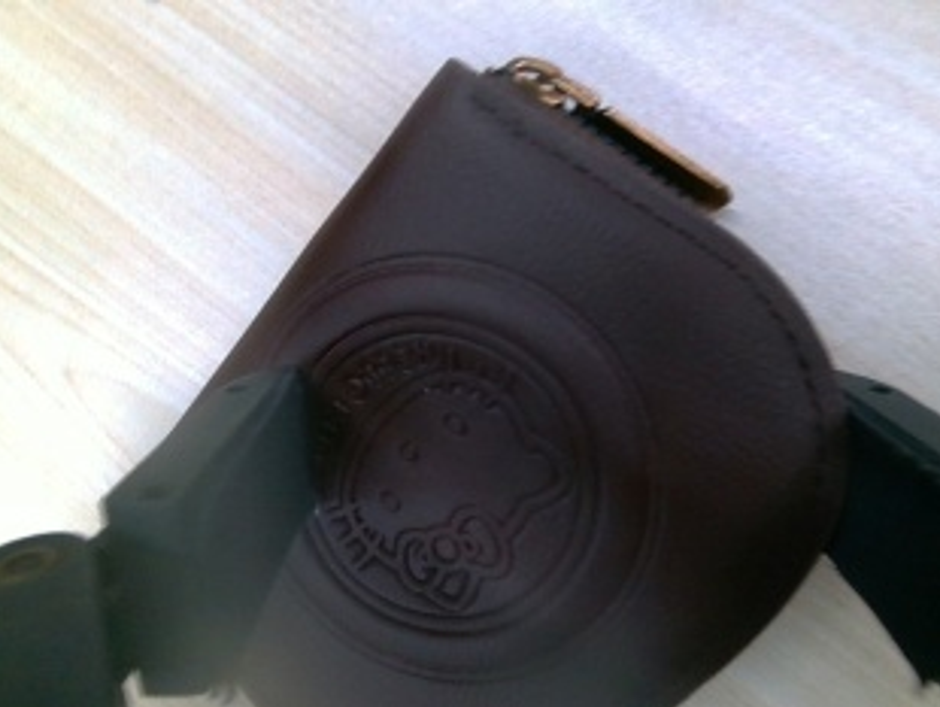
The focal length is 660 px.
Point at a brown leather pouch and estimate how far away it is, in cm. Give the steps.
Location: (556, 350)
Edge pixels: (273, 297), (741, 649)
Apparent size = √((741 − 273)² + (649 − 297)²) = 586 px
Actual size ≈ 8.3 cm
Depth = focal length × actual size / apparent size = 660 × 8.3 / 586 = 9.3 cm
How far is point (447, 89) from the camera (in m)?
0.087
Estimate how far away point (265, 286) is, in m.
0.127
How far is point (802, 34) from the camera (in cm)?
9.6
